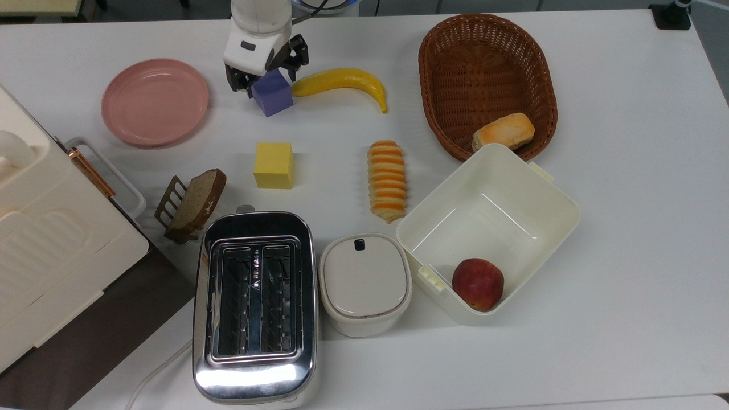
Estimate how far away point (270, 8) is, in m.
0.694
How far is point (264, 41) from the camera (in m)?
0.744
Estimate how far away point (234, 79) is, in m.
0.860
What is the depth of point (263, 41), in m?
0.744
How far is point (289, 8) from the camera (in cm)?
73.8
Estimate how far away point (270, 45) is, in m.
0.745
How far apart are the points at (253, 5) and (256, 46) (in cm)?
7.3
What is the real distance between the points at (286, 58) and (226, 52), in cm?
17.4
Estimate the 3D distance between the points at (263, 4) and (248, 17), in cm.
4.4
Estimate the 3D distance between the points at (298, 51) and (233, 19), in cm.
16.0
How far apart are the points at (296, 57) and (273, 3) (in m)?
0.233
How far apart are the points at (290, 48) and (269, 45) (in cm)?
13.2
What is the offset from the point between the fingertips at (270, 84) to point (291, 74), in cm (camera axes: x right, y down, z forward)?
4.1, -1.8, -0.7
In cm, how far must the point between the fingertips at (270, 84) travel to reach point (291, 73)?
4.9
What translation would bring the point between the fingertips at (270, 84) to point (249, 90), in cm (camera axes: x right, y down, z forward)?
-3.0, 2.0, -4.0
